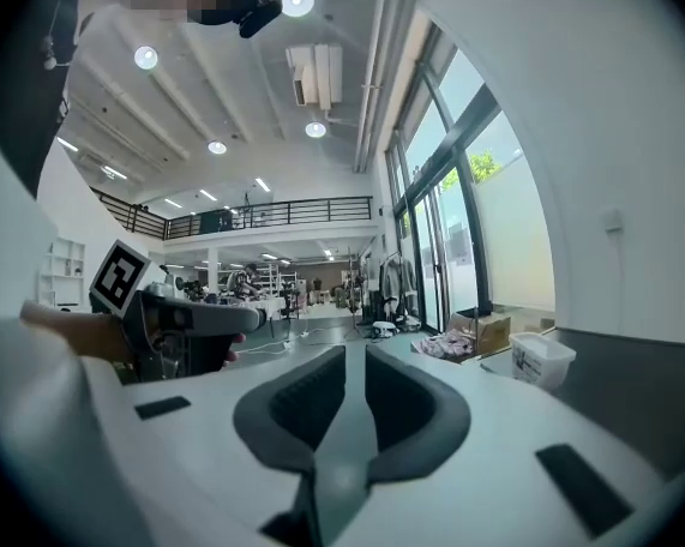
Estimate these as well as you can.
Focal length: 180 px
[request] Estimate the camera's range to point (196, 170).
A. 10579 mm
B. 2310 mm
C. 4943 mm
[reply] C. 4943 mm
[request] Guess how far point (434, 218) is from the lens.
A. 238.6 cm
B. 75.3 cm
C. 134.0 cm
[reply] A. 238.6 cm
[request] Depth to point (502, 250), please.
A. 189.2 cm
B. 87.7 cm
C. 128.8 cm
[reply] C. 128.8 cm
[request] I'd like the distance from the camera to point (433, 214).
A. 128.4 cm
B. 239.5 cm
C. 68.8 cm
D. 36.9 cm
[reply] B. 239.5 cm
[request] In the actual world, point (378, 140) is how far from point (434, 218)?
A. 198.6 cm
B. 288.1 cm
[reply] B. 288.1 cm
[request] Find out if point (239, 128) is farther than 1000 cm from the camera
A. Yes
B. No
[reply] B. No
